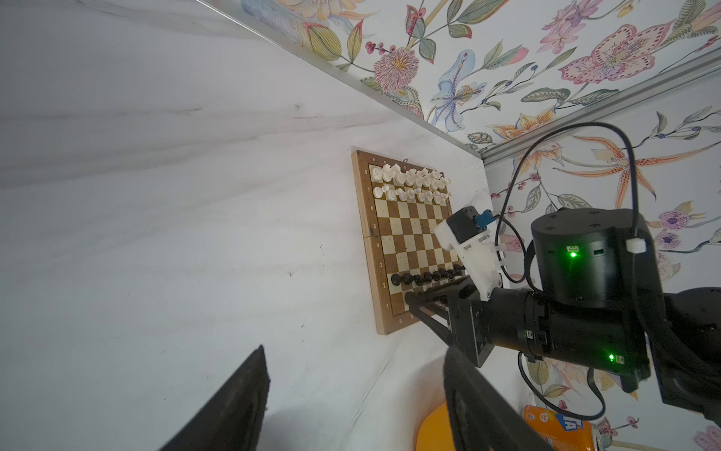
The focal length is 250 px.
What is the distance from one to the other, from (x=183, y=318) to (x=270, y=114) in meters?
0.219

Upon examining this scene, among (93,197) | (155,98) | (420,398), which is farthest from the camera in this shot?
(420,398)

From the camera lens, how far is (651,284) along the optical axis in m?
0.176

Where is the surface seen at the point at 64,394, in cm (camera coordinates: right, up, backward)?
(-18.4, -10.3, -15.8)

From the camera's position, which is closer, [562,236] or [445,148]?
[562,236]

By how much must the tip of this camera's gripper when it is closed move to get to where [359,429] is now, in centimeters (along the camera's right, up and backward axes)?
(0.3, -16.9, -19.0)

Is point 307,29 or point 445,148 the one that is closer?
point 307,29

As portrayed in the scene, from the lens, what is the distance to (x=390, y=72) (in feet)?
1.546

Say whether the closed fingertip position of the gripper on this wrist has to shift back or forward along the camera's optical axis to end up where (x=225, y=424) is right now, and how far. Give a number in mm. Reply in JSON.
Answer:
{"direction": "back", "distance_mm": 29}

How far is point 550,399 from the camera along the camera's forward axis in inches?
25.13

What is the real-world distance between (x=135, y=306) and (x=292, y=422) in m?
0.167

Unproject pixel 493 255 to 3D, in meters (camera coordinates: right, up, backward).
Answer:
(0.154, -0.038, -0.286)

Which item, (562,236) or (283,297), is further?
(283,297)

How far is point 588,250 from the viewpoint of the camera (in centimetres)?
18.6

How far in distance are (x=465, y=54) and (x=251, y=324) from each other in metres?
0.529

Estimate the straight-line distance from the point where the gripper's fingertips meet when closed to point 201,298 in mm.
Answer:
181

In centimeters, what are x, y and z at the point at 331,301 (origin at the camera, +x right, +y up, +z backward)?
(-3.1, -9.0, -29.9)

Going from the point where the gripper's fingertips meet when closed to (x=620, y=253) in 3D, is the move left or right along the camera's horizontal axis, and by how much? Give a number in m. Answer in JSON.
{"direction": "right", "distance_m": 0.191}

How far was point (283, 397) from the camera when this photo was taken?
24.1cm

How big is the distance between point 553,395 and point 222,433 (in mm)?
857

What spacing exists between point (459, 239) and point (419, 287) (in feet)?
0.443

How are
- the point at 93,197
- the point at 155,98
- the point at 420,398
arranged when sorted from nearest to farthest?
the point at 93,197, the point at 155,98, the point at 420,398

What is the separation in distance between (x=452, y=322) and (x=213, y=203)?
26.6cm

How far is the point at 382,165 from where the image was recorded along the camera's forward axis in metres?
0.398

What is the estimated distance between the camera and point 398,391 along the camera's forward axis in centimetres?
33.4

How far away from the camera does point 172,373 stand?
0.635 feet

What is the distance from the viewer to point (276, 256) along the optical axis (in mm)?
269
